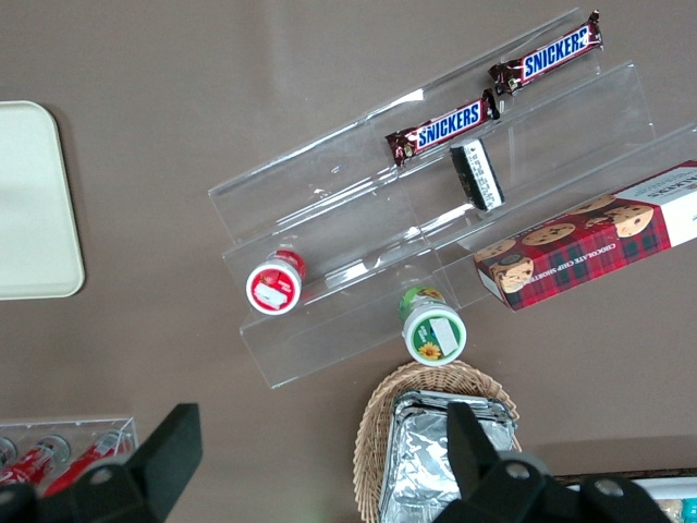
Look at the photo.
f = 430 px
Question: Let me check the distance from the surface at (96,289) to the surface at (261,170). Measure in cm. Round it. Write numbers in words.
Answer: twenty-eight centimetres

Question: Estimate how far from the lens the surface at (96,289) is. Measure in cm. Round it. Write numbers in words.
Answer: fifty-nine centimetres

Question: Please verify whether the lens is less than 40 centimetres from the surface at (466,77).
Answer: nope

Question: What's the length of the vector from the surface at (548,333) to the surface at (466,77)? Measure in cm. Round it. Write numbers in words.
Answer: thirty-six centimetres

